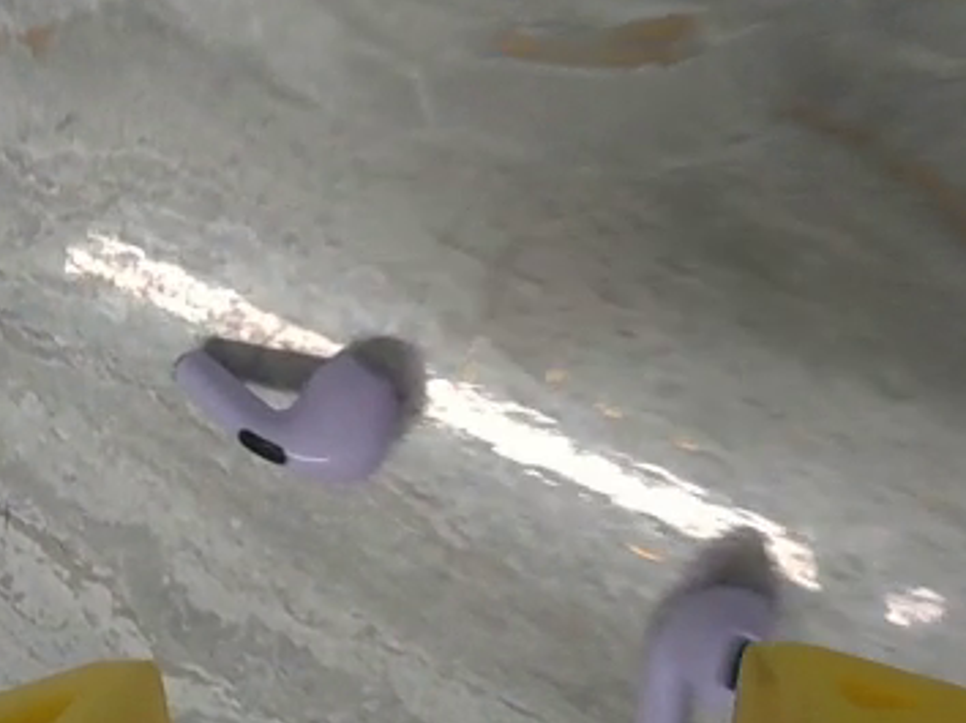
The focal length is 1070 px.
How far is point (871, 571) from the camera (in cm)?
13.4
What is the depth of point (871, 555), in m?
0.133
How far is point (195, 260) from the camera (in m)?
0.149
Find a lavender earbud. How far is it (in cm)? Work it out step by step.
Position in the image: (337, 432)
Edges: (206, 416), (402, 416)
Size in pixels = 402 − 206 = 196 px
Physical size ≈ 2.7 cm
Distance = focal length × physical size / size in pixels = 1070 × 2.7 / 196 = 14.7 cm
